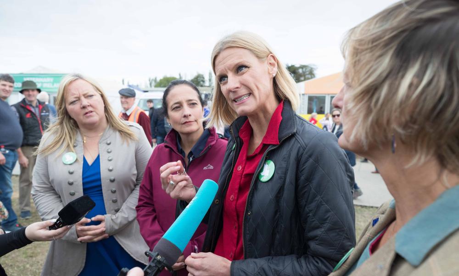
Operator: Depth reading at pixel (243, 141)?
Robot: 116.0 centimeters
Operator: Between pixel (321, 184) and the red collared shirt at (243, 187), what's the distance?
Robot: 25.3 centimeters
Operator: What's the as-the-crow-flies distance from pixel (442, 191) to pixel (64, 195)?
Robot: 137.2 centimeters
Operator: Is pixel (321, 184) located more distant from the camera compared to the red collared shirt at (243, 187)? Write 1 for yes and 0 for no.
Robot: 0
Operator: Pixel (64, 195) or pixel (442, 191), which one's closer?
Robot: pixel (442, 191)
